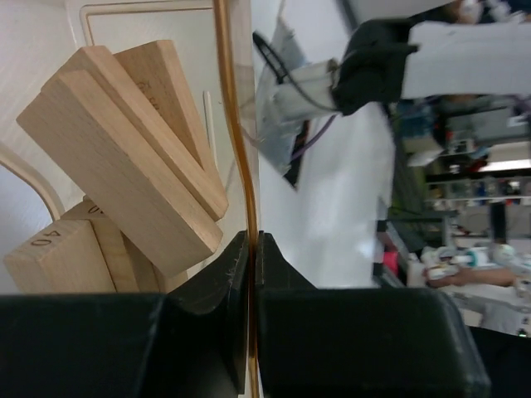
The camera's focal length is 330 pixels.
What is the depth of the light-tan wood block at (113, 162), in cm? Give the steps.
Real span: about 7.3 cm
Opposite edges: (45, 90), (205, 258)
Span in the image = sqrt((205 - 45)^2 + (258 - 90)^2) = 232 px
Distance from the camera = focal length * real span / span in the image = 330 * 7.3 / 232 = 10.4 cm
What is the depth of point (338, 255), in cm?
58.1
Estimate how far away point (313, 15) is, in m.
0.534
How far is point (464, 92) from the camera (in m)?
0.320
